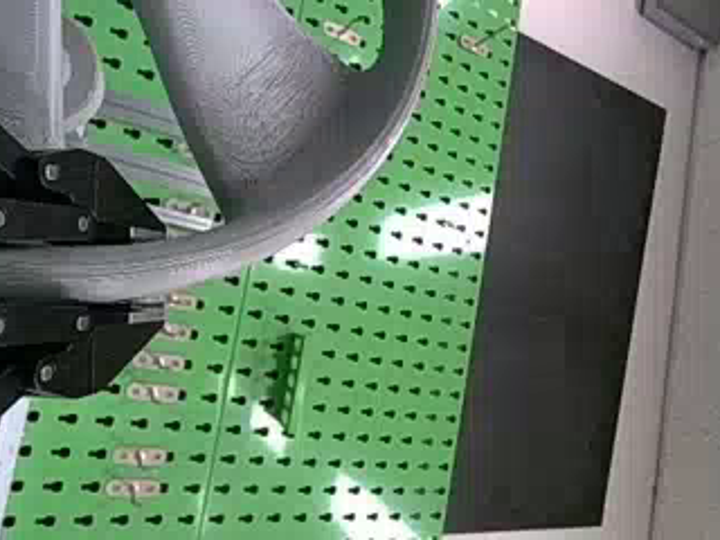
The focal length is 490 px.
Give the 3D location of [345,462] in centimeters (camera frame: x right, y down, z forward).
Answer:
(-2.8, 36.4, 91.2)

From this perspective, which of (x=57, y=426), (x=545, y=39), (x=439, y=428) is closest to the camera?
(x=57, y=426)

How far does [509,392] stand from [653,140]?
2.910 ft

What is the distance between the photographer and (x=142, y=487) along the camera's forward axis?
757 millimetres

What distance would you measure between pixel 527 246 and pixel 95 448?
1.004m

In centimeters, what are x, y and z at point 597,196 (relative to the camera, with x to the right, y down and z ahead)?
(64.8, -20.0, 132.2)

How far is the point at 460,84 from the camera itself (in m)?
1.042

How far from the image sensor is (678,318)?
5.035ft

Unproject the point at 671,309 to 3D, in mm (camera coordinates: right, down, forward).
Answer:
(998, 127, 1542)

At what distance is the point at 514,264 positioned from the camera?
3.898 feet

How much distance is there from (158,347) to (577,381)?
1051 millimetres

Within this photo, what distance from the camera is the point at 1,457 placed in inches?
23.04

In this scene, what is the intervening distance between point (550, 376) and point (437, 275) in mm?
485

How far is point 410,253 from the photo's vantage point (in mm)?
981

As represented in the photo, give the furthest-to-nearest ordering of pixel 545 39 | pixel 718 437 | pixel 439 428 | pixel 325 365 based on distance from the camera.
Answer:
1. pixel 718 437
2. pixel 545 39
3. pixel 439 428
4. pixel 325 365

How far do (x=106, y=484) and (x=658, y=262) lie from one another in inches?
61.88

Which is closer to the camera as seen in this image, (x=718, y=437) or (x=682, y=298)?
(x=718, y=437)

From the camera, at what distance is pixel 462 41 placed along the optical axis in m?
1.047

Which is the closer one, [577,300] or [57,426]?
[57,426]

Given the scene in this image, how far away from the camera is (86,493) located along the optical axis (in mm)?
725

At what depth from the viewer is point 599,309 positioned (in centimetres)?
132.8

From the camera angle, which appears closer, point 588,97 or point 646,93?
point 588,97

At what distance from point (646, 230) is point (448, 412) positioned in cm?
88.0
